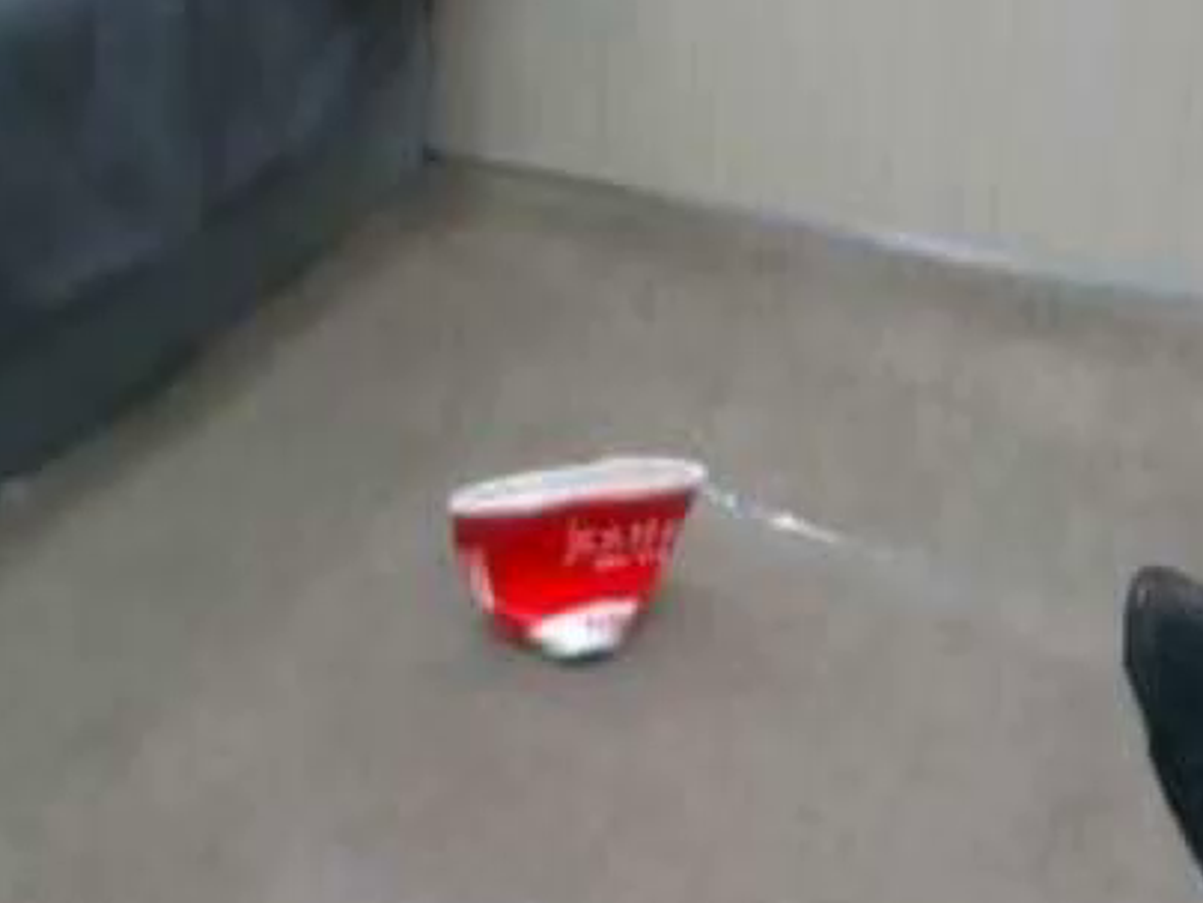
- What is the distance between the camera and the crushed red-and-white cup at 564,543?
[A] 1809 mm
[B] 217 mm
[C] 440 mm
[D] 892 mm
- D
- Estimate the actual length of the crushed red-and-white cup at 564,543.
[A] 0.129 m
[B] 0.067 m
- A
